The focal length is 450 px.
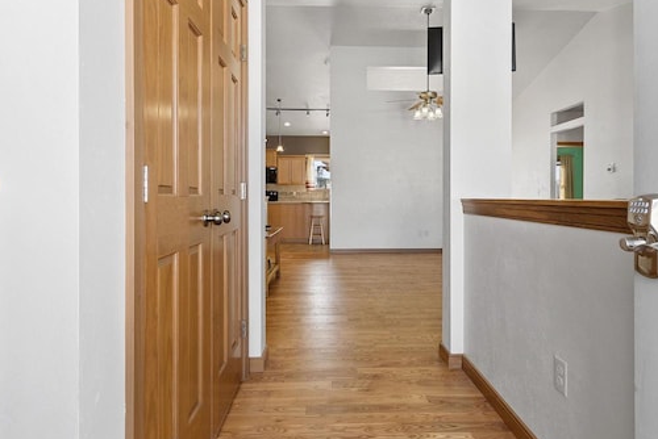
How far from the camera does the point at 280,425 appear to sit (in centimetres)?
199

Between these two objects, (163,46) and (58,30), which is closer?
(58,30)

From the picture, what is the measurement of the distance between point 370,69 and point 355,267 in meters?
2.60

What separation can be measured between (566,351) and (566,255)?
1.05ft

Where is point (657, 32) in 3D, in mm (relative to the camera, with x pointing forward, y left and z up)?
(644, -496, 283)

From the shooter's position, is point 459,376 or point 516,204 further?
point 459,376

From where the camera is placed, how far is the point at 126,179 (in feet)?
3.40

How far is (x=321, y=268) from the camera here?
586 centimetres

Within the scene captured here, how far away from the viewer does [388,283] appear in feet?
16.1

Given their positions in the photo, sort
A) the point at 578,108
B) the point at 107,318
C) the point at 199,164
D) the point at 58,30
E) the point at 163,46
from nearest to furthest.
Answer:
1. the point at 58,30
2. the point at 107,318
3. the point at 163,46
4. the point at 199,164
5. the point at 578,108

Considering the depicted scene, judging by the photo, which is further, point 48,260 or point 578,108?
point 578,108

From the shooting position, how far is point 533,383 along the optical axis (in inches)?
67.8

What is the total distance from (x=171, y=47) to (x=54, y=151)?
609 millimetres

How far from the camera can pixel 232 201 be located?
85.2 inches

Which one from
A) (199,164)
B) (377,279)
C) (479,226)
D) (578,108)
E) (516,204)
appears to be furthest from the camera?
(578,108)

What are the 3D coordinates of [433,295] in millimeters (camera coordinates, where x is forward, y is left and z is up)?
(4336, -1016, -729)

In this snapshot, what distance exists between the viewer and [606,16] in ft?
18.7

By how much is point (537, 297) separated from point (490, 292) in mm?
509

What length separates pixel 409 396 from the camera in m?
2.23

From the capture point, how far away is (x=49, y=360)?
0.84m

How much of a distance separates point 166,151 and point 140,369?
1.90 feet

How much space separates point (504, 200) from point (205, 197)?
1.29m

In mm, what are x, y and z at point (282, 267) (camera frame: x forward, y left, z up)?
(6000, 613, -630)
